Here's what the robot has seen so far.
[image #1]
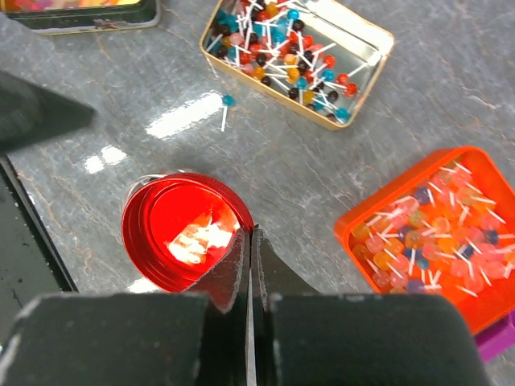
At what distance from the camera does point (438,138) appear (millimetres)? 394 millimeters
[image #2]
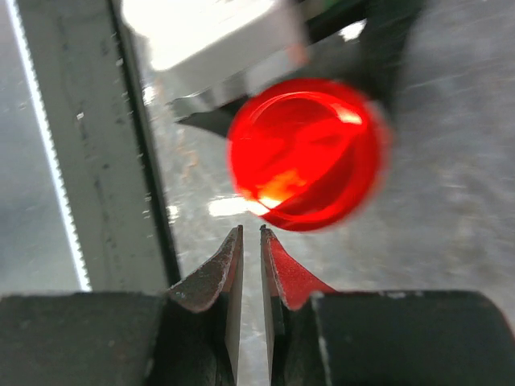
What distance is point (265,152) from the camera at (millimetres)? 132 millimeters
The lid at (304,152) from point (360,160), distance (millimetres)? 22 millimeters
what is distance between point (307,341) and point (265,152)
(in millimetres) 93 millimeters
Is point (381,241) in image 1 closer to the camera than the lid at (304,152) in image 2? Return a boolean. False
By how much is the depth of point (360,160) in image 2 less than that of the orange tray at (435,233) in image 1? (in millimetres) 275 millimeters
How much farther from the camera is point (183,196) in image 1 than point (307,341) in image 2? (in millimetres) 99 millimeters
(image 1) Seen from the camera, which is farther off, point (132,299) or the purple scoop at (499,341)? The purple scoop at (499,341)
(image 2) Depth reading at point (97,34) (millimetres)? 303 millimeters
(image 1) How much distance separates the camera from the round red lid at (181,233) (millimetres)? 155 millimeters
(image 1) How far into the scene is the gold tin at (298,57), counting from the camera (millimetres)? 383 millimeters
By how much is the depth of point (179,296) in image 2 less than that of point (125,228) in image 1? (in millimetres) 75 millimeters
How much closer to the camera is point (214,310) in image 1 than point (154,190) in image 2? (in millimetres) 278 millimeters
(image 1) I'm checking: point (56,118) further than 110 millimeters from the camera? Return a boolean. True
